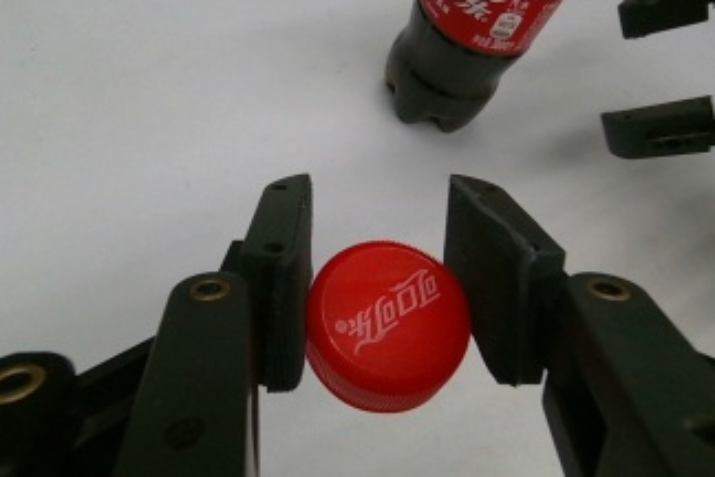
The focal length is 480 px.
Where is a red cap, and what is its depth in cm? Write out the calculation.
Position in the image: (387, 323)
Edges: (389, 241), (389, 411)
Apparent size = 411 − 241 = 170 px
Actual size ≈ 3.2 cm
Distance = focal length × actual size ÷ apparent size = 480 × 3.2 ÷ 170 = 9.0 cm
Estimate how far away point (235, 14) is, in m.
0.282
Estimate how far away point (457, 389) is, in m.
0.208
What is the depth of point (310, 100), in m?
0.265
